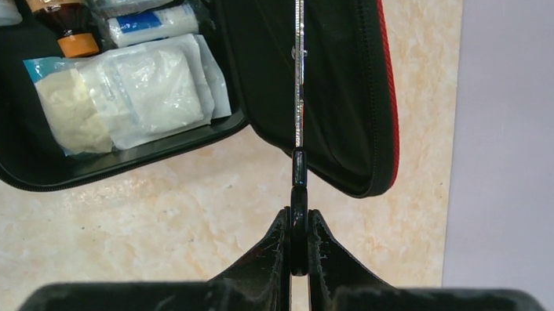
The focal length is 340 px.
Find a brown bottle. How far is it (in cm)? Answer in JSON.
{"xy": [69, 6], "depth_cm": 29.1}
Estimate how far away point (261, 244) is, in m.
0.101
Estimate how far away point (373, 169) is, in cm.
14.7
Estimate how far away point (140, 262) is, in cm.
41.4
